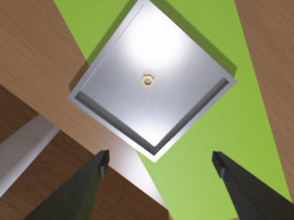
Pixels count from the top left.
From the wrist cam's viewpoint, getting the tool on the nut means going up.
Measured along the approach axis, the fingertips are short of the tray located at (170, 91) by 18 cm.
The TCP must translate sideways to align with the nut, by 1 cm left.
The horizontal and vertical correction to target the tray is 2 cm right and 0 cm up.
The fingertips would draw even with the nut after a forward move of 17 cm.
